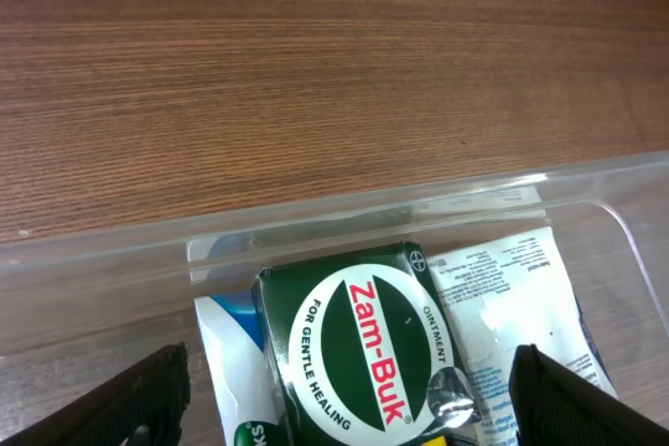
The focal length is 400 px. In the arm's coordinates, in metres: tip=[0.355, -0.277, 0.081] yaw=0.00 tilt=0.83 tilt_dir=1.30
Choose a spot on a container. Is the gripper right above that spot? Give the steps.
Container: pixel (74, 302)
Where the gripper would land: (320, 364)
Offset right in the image ≈ -0.090 m
Offset up in the image ≈ 0.022 m
Image right, in the arm's axes = (cos(yaw), sin(yaw)) = (cos(0.00), sin(0.00)) = (1.000, 0.000)
Image up, in the arm's axes = (-sin(yaw), cos(yaw)) = (0.000, 1.000)
Move = offset right × image right + offset up × image up = -0.090 × (1.000, 0.000) + 0.022 × (0.000, 1.000) = (-0.090, 0.022) m
Target = tip + move = (0.355, -0.277) + (-0.090, 0.022) = (0.265, -0.255) m
Length of the move = √((-0.090)² + 0.022²) = 0.093 m
Lined up (within 0.02 m)? 0.093 ≥ 0.02, so no
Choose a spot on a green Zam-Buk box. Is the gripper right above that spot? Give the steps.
Green Zam-Buk box: pixel (367, 364)
Where the gripper would land: (320, 364)
Offset right in the image ≈ 0.015 m
Offset up in the image ≈ 0.000 m
Image right, in the arm's axes = (cos(yaw), sin(yaw)) = (cos(0.00), sin(0.00)) = (1.000, 0.000)
Image up, in the arm's axes = (-sin(yaw), cos(yaw)) = (0.000, 1.000)
Move = offset right × image right + offset up × image up = 0.015 × (1.000, 0.000) + 0.000 × (0.000, 1.000) = (0.015, 0.000) m
Target = tip + move = (0.355, -0.277) + (0.015, 0.000) = (0.370, -0.277) m
Length of the move = √(0.015² + 0.000²) = 0.015 m
Lined up (within 0.02 m)? 0.015 < 0.02, so yes
